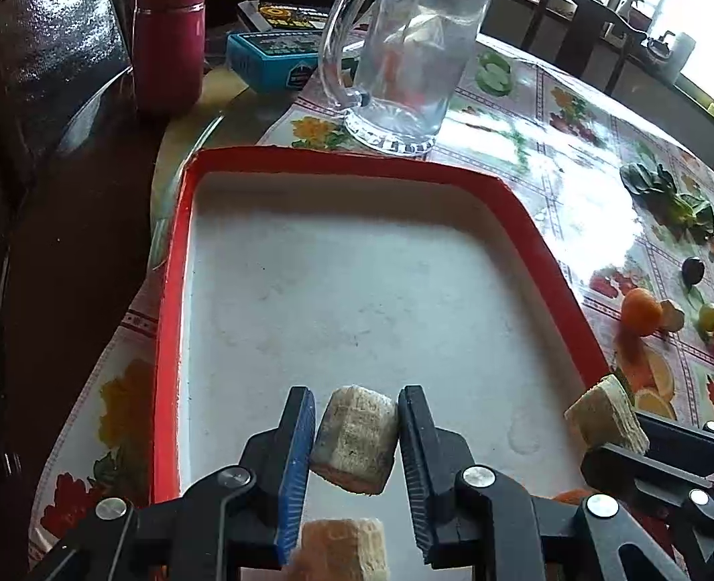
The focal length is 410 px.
Any idea how far the surface at (694,266) is from the surface at (35,251)? Reply in plain English.
Answer:
From the surface at (694,266) to the surface at (35,251) it is 0.570 metres.
Need to know the nearer one: the surface at (23,480) or the surface at (694,266). Reply in plain English.
Answer:
Between the surface at (23,480) and the surface at (694,266), the lens is nearest to the surface at (23,480).
Estimate depth: the surface at (190,531). Reply in plain English.
Answer:
Seen from the camera, the surface at (190,531) lies at a depth of 0.061 metres.
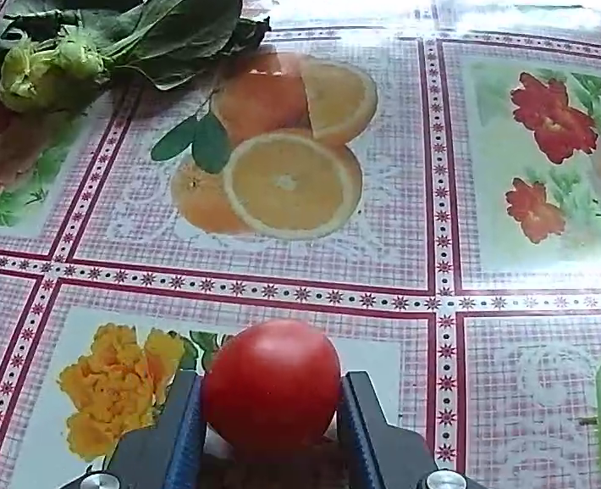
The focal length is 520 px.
Any idea how far the surface at (377,71) is from the surface at (572,328)? Reply in plain English.
Answer:
From the surface at (377,71) to the surface at (572,328) it is 0.123 metres.
Need to know the nearer one: the surface at (427,279) or the surface at (19,467). Reply in plain English.
Answer:
Between the surface at (427,279) and the surface at (19,467), the lens is nearest to the surface at (19,467).
Estimate depth: the surface at (572,328). Reply in plain English.
Answer:
Seen from the camera, the surface at (572,328) lies at a depth of 0.133 metres.
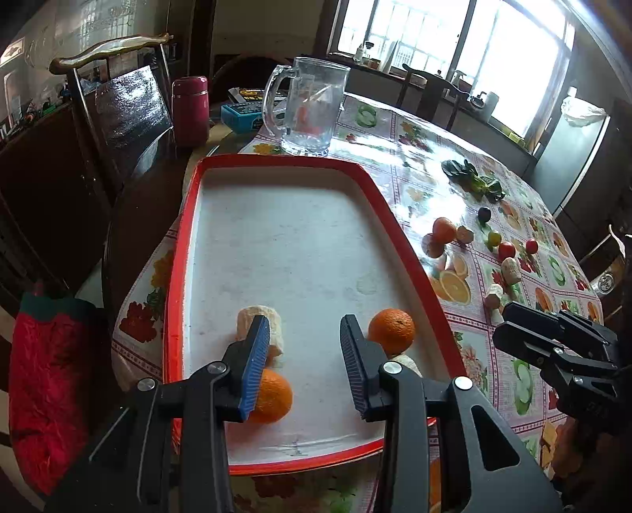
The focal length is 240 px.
Any idea how far the surface at (220,86) is from the surface at (311,208)? Reply in plain English.
Answer:
From the surface at (220,86) to the surface at (311,208) it is 1.768 metres.
Need to know the nearer one: the surface at (220,86) or the surface at (136,246). Reply in plain English.
Answer:
Between the surface at (220,86) and the surface at (136,246), the lens is nearest to the surface at (136,246).
Estimate depth: the surface at (311,208). Reply in plain English.
Answer:
Seen from the camera, the surface at (311,208) lies at a depth of 0.269 metres.
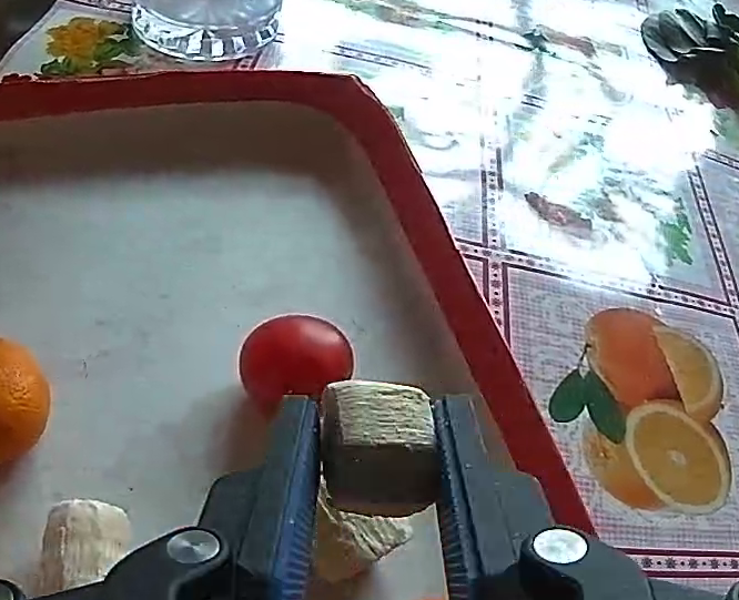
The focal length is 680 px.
Any idea how far the surface at (553,304) is from the surface at (138,339)? Reply in plain English.
Answer:
From the surface at (553,304) to the surface at (138,339) it is 0.156 metres.
Need to know the nearer one: the surface at (218,329) or the surface at (553,304). Reply in plain English.
Answer:
Between the surface at (218,329) and the surface at (553,304), the lens is nearest to the surface at (218,329).
Estimate depth: the surface at (59,458). Reply in plain English.
Answer:
Seen from the camera, the surface at (59,458) lies at a depth of 0.180 metres.
